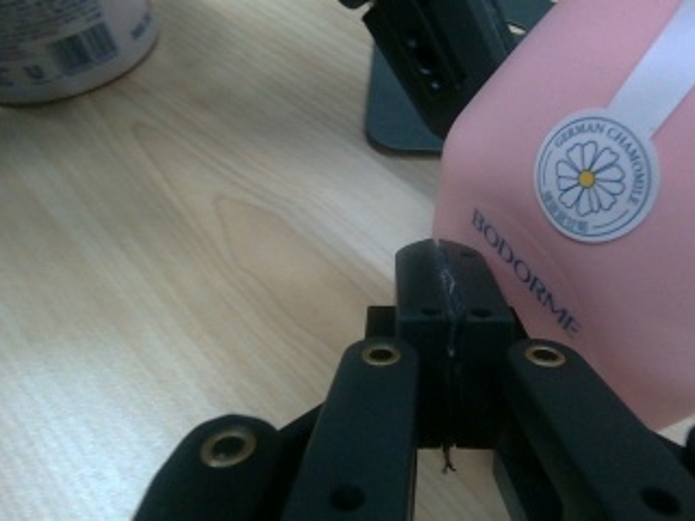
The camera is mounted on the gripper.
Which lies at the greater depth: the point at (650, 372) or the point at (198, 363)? point at (198, 363)
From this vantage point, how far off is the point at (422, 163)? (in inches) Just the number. 7.2
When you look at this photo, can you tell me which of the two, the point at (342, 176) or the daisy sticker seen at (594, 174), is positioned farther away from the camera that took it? point at (342, 176)
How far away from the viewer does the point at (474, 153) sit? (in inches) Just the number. 3.3
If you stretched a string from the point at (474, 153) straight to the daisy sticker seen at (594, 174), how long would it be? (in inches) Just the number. 0.8
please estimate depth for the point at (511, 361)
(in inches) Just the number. 2.8
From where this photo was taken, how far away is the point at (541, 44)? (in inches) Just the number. 2.9
